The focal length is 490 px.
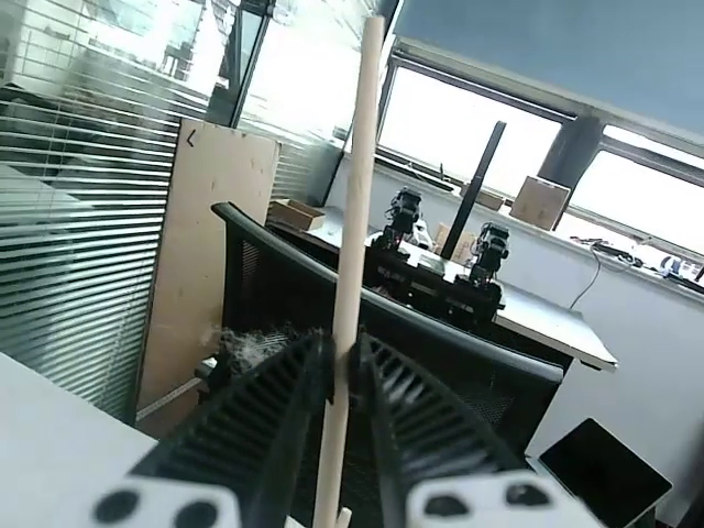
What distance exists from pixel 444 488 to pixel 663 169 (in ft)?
6.800

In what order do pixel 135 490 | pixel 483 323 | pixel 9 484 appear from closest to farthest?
1. pixel 135 490
2. pixel 9 484
3. pixel 483 323

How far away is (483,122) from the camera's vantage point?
201.0 centimetres

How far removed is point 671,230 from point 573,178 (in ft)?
1.290

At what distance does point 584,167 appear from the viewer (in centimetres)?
188.3

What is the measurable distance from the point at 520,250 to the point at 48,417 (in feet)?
5.715

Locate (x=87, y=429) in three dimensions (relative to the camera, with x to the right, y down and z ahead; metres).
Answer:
(-0.255, 0.153, 0.461)

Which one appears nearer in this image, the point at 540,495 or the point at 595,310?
the point at 540,495

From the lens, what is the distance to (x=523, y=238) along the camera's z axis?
1.919 m

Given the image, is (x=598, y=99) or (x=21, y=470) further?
(x=598, y=99)

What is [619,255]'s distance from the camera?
185.5cm

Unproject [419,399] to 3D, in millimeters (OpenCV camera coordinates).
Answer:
(12, 28, 103)

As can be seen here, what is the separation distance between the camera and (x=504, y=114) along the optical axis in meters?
1.971

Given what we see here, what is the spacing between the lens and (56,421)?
1.494 ft

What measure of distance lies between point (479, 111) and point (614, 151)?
0.528 metres

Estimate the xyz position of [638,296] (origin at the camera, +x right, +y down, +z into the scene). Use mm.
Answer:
(1017, 119, 1835)

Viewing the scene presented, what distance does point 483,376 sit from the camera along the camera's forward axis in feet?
1.778

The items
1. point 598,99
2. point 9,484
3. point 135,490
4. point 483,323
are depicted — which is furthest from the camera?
point 598,99

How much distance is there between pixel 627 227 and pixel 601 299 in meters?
0.289

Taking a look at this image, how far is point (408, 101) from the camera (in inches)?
81.85

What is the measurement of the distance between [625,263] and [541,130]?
59.3cm

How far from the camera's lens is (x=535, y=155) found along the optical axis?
6.464 feet

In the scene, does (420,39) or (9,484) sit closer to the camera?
(9,484)
